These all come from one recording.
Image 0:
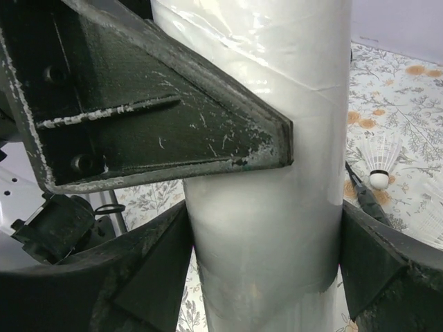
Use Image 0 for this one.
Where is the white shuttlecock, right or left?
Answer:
Right.
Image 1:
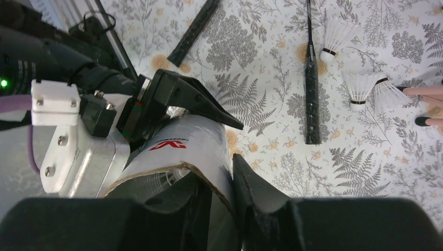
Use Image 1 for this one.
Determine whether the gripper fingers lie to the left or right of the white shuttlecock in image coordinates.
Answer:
Left.
